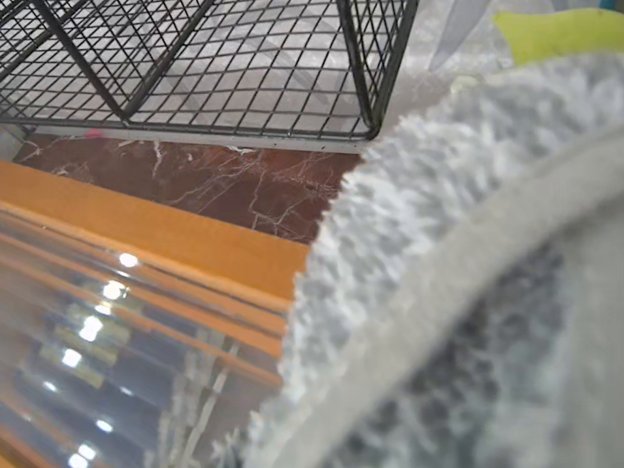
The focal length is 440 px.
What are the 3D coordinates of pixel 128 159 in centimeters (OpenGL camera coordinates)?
(-26.8, 10.6, -65.1)

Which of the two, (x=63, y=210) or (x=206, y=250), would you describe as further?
(x=63, y=210)

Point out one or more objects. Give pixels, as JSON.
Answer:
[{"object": "grey cloth", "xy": [498, 322]}]

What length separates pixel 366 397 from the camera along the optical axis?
0.068 metres

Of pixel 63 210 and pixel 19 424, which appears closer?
pixel 19 424

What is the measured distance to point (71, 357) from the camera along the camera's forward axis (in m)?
0.160

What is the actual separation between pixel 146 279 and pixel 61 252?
47mm

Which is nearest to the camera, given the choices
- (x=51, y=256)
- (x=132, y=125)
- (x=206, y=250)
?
(x=206, y=250)

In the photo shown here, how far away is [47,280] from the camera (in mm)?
178

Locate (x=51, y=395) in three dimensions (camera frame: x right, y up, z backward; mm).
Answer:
(-85, -48, -156)

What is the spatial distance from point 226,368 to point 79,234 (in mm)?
86

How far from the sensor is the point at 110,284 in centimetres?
16.7

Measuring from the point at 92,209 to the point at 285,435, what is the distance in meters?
0.146

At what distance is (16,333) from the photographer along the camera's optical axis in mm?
173

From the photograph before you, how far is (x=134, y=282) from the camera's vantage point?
0.535 ft

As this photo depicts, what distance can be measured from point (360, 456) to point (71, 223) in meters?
0.158

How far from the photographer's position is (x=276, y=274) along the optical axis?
14.2cm

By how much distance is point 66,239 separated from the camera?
184 mm
